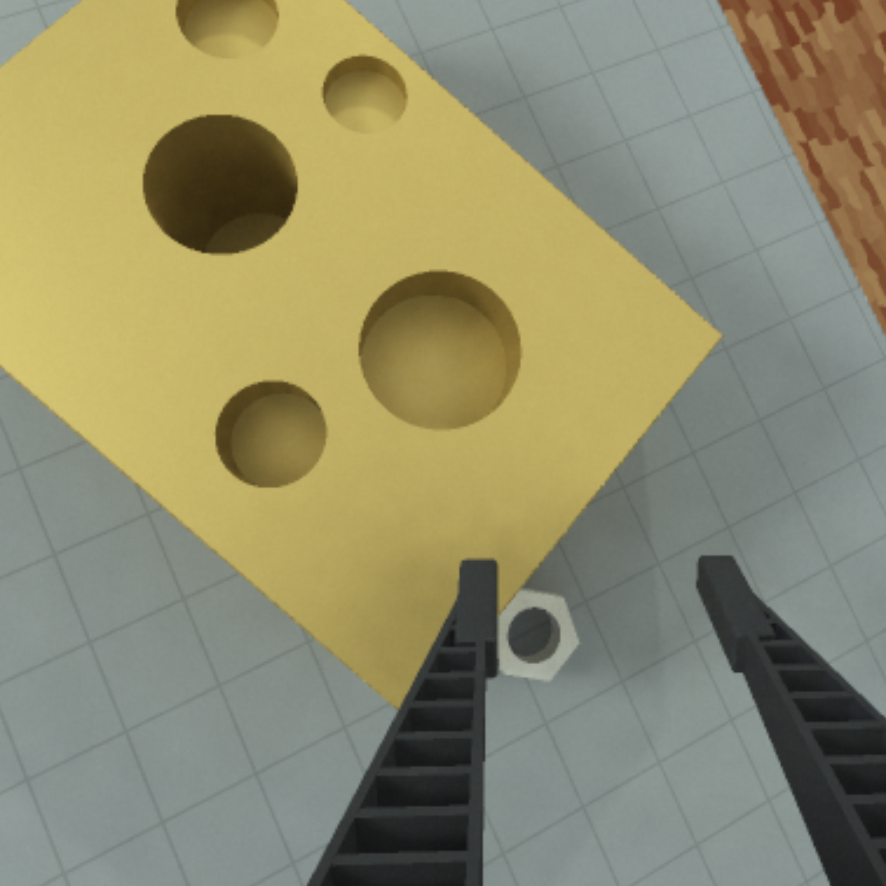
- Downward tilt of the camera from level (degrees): 84
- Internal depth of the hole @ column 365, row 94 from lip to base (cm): 0.7
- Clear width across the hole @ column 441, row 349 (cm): 4.0
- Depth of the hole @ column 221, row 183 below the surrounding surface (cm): 7.2
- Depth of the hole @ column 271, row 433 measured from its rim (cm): 2.2
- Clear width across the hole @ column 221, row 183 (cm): 3.6
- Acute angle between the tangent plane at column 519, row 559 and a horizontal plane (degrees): 0
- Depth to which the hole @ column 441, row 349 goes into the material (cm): 2.5
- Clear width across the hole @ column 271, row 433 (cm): 2.5
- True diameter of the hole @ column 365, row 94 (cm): 2.2
